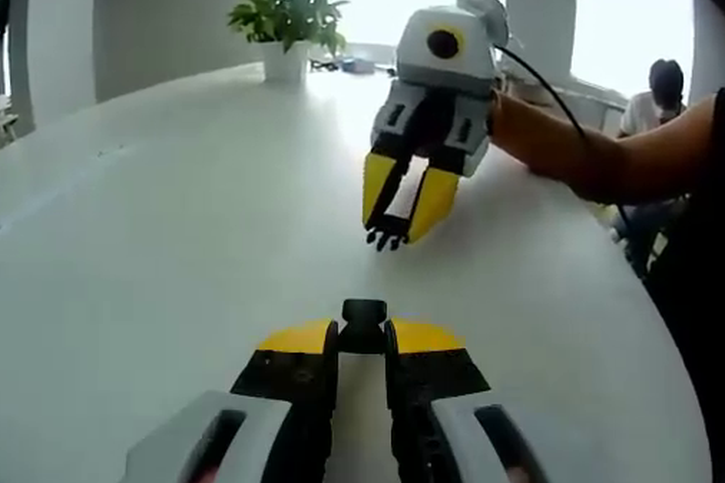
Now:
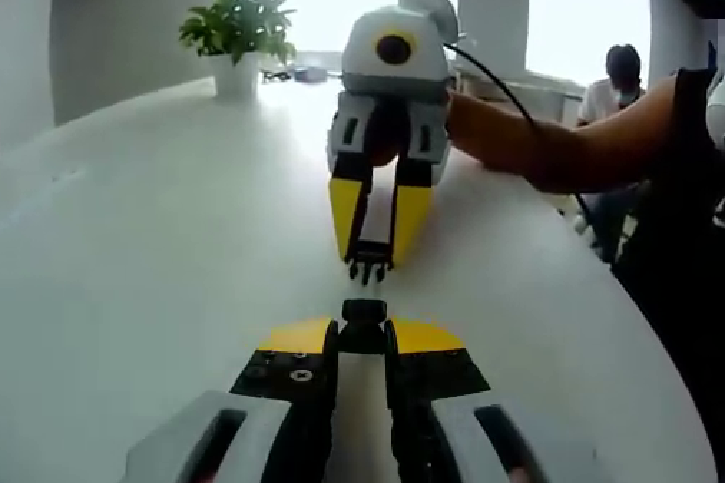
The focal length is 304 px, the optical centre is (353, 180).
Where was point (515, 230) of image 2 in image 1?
[550, 232]
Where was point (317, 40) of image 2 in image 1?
[365, 34]
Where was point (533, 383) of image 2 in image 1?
[553, 379]
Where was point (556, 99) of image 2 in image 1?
[599, 108]
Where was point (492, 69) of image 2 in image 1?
[540, 73]
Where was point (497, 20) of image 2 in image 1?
[545, 24]
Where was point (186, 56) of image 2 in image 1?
[235, 41]
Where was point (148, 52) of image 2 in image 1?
[194, 35]
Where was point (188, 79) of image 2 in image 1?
[236, 64]
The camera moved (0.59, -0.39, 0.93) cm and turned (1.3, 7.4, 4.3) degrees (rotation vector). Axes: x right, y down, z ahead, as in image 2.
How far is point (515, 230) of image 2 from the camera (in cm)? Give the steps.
Same point in image 1: (550, 232)
Lens distortion: too large to triangulate
Depth by eye ≈ 22.9 cm
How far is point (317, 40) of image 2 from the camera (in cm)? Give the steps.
Same point in image 1: (365, 34)
Lens distortion: too large to triangulate
Depth by eye ≈ 214.2 cm
